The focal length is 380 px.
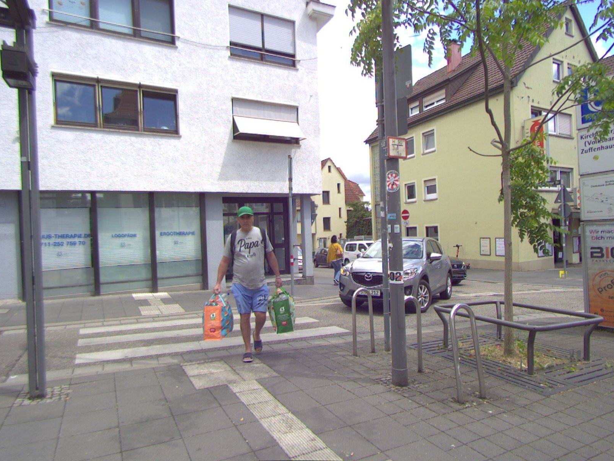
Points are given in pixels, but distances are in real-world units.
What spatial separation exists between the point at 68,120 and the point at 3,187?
2124 millimetres

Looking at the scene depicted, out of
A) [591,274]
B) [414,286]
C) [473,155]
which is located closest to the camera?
[591,274]

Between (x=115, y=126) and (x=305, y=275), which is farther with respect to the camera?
(x=305, y=275)

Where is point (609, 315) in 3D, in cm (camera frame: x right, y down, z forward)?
(493, 134, 623)

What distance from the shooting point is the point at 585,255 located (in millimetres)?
6484

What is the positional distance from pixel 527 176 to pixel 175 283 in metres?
8.90

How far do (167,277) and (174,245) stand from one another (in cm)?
89

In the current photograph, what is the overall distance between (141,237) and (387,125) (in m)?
8.55

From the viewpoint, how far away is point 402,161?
1006 inches

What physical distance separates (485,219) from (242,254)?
722 inches

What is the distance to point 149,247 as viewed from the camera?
1035cm

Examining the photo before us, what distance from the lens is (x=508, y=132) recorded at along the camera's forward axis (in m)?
4.69

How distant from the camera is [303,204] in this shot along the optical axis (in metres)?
12.7

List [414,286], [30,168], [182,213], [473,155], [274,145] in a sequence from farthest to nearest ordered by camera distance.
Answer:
[473,155] > [274,145] > [182,213] > [414,286] > [30,168]

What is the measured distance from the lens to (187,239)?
11.0 m

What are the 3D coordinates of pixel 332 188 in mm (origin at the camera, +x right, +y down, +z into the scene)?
(3026, -4796, 44464)

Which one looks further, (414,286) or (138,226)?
(138,226)

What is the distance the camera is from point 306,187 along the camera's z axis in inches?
490

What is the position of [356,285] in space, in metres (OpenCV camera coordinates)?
(1.06, 1.13, 8.11)

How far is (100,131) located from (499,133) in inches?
358

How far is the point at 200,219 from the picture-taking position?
1098cm

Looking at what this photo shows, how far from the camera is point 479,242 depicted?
20266 millimetres

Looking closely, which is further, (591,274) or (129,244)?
(129,244)
